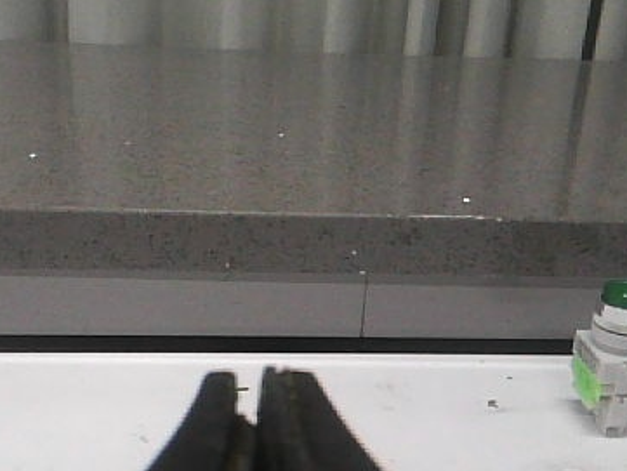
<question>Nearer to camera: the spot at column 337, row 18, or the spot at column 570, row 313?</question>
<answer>spot at column 570, row 313</answer>
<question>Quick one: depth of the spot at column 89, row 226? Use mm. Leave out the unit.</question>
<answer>498</answer>
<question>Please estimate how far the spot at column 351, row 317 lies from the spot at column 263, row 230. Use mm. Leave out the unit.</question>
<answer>89</answer>
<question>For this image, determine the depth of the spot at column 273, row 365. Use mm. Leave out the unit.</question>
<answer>527</answer>
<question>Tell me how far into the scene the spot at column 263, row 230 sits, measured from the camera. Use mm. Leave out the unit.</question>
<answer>510</answer>
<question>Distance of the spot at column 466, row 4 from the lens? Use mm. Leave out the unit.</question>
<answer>1137</answer>
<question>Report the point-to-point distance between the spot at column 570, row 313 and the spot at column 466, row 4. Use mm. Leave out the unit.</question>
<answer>672</answer>
